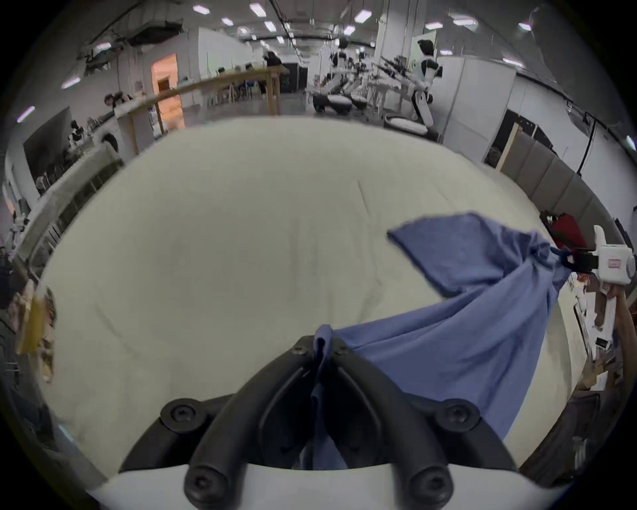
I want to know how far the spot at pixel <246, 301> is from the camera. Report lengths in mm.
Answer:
177 millimeters.
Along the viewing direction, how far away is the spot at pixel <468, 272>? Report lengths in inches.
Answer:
About 8.2 inches from the camera.
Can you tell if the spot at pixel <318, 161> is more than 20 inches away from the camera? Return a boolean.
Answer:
false
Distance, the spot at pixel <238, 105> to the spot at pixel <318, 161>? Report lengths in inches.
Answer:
Approximately 228.8 inches.
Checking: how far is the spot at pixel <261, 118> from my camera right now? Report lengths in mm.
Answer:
Around 686 millimeters.
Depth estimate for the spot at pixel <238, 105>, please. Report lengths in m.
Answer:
3.900 meters.
